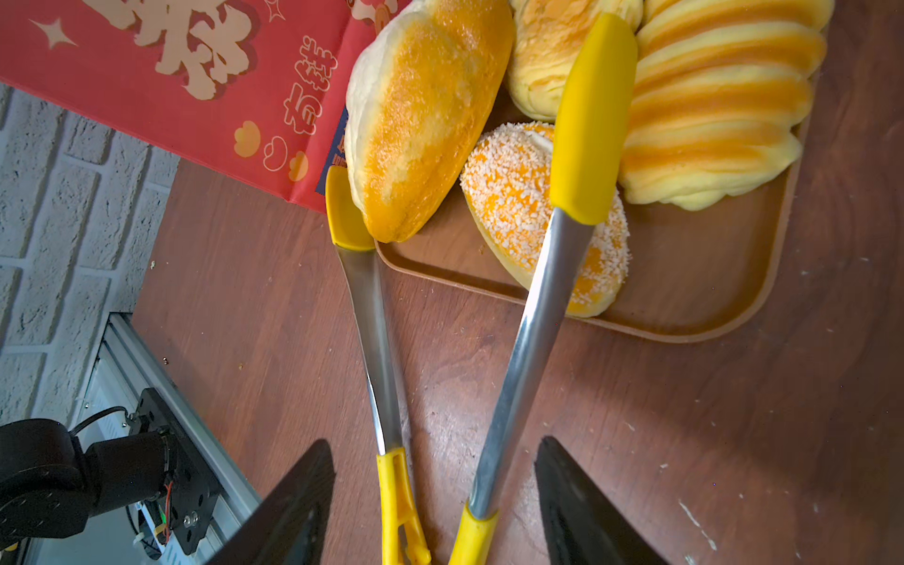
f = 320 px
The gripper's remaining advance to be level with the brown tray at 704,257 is 8cm.
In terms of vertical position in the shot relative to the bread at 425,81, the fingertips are further down.
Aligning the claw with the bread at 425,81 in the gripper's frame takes 1cm left and 10cm up.
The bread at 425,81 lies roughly 15cm from the fingertips.
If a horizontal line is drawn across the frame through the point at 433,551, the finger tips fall above it.
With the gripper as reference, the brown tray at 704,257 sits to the right.
